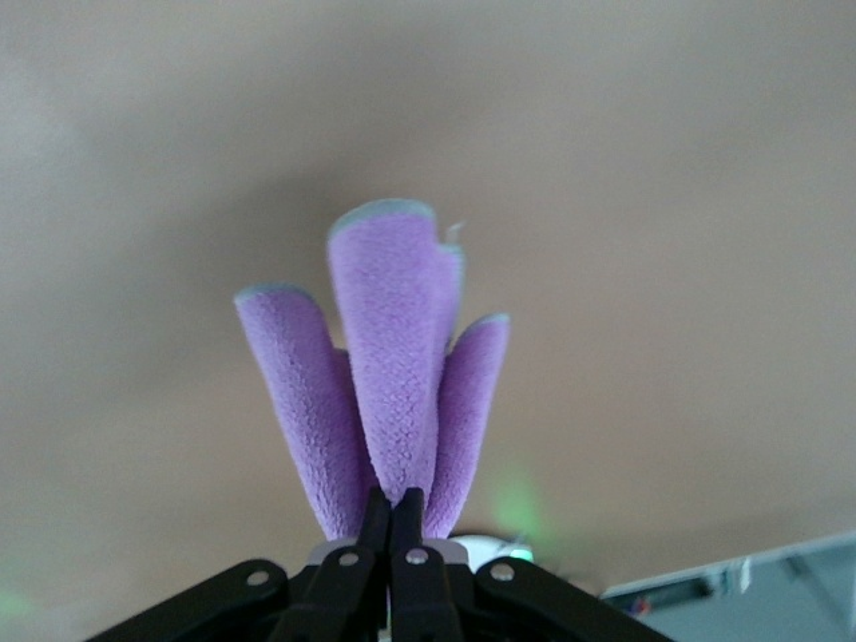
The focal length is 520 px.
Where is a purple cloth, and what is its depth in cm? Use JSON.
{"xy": [411, 413], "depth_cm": 15.9}
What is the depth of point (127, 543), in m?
0.687
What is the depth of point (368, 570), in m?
0.113
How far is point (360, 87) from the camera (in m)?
0.389
